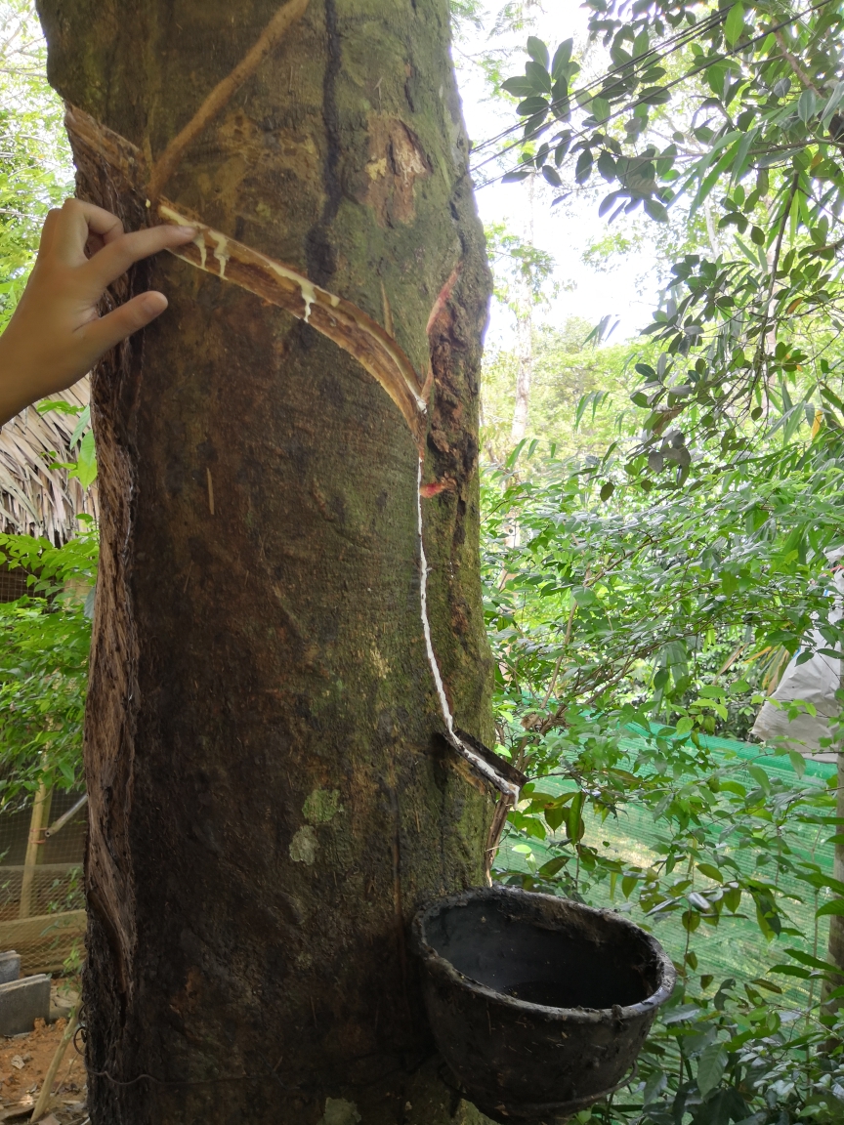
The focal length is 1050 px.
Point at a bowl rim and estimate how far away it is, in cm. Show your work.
Position in the image: (541, 1008)
Edges: (413, 925), (670, 992)
Size in pixels = sqrt((670 - 413)^2 + (992 - 925)^2) = 266 px
Physical size: about 18.0 cm
Depth = focal length * physical size / size in pixels = 1050 * 18.0 / 266 = 71.1 cm
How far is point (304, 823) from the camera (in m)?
0.744
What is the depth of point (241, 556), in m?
0.756
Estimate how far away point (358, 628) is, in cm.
77.1
